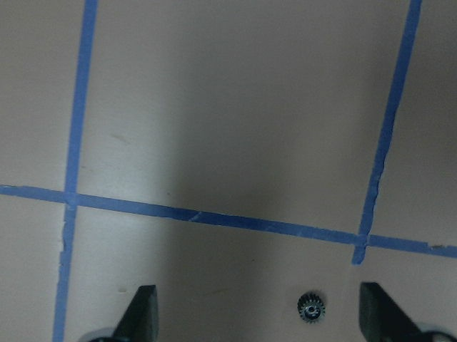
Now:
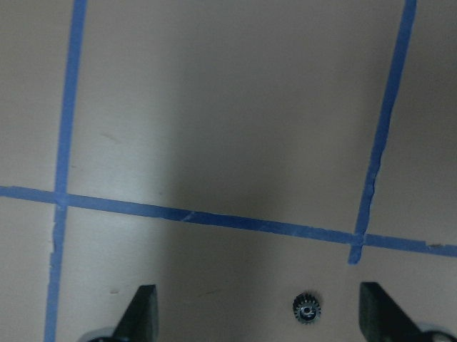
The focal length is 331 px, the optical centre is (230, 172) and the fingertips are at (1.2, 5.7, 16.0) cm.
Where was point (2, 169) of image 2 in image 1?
[16, 170]
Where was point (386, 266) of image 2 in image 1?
[389, 266]
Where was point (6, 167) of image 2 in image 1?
[17, 167]
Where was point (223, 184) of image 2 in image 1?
[230, 186]
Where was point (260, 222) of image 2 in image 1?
[266, 223]
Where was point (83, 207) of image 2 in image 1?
[93, 207]
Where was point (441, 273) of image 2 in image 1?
[442, 274]
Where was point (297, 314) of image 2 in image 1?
[302, 313]
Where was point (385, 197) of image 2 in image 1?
[388, 198]
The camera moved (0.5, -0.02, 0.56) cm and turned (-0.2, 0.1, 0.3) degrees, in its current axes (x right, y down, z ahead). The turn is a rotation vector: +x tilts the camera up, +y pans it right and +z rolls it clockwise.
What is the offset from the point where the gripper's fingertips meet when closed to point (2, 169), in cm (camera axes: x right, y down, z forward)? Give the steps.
In image 1: (16, 170)
Lens distortion: small, but the shift is too small to rely on once the turn is undone
Depth by eye ≈ 26.6 cm
Right of the camera = (x − centre x) × depth ÷ focal length = (2 − 230) × 26.6 ÷ 331 = -18.3 cm
Down from the camera = (y − centre y) × depth ÷ focal length = (169 − 172) × 26.6 ÷ 331 = -0.2 cm
From the fingertips = (right, down, depth) − fingertips = (-18.3, -0.2, 26.6) − (1.2, 5.7, 16.0) = (-19.5, -5.9, 10.6) cm
Between the fingers? no
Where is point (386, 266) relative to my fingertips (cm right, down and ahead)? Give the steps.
In image 1: (389, 266)
Lens distortion: small
Corrected for the turn = (389, 266) rotated by (0.2, -0.1, -0.3) degrees = (389, 264)
Parallax in x = 389 − 386 = 3 px, too small to triangulate
Depth by eye ≈ 27.2 cm
Right of the camera = (x − centre x) × depth ÷ focal length = (386 − 230) × 27.2 ÷ 331 = 12.8 cm
Down from the camera = (y − centre y) × depth ÷ focal length = (266 − 172) × 27.2 ÷ 331 = 7.7 cm
From the fingertips = (right, down, depth) − fingertips = (12.8, 7.7, 27.2) − (1.2, 5.7, 16.0) = (11.6, 2.0, 11.2) cm
Between the fingers? no
